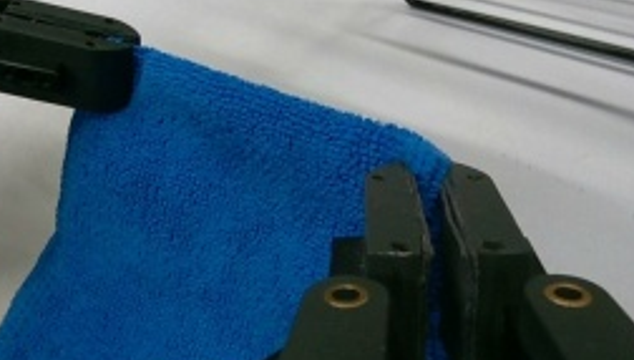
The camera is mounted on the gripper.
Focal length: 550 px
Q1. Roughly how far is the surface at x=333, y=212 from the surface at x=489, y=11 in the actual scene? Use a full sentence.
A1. The vector from the surface at x=333, y=212 to the surface at x=489, y=11 has a length of 14.9 centimeters.

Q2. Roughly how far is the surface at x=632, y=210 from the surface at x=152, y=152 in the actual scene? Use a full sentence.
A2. The vector from the surface at x=632, y=210 to the surface at x=152, y=152 has a length of 15.0 centimeters.

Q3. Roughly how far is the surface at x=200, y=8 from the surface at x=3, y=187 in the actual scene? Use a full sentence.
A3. The vector from the surface at x=200, y=8 to the surface at x=3, y=187 has a length of 13.6 centimeters.

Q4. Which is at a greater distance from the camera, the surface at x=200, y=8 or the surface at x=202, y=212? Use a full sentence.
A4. Of the surface at x=200, y=8 and the surface at x=202, y=212, the one sitting further away is the surface at x=200, y=8.

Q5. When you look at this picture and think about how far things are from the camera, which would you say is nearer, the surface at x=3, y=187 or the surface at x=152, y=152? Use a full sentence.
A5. Between the surface at x=152, y=152 and the surface at x=3, y=187, the nearer to the camera turns out to be the surface at x=152, y=152.

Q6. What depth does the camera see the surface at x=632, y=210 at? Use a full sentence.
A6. From the viewpoint of this photo, the surface at x=632, y=210 is 15.7 centimeters away.

